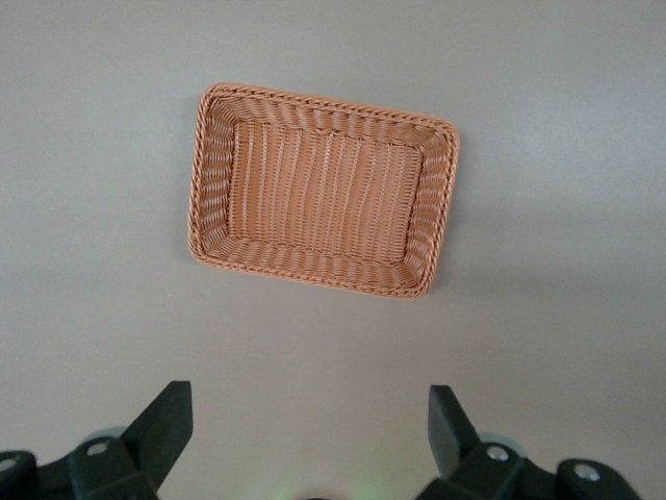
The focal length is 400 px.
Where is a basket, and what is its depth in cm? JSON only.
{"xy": [317, 190], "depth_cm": 59.5}
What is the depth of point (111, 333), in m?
0.66
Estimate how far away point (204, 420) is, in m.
0.68
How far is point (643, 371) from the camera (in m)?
0.64
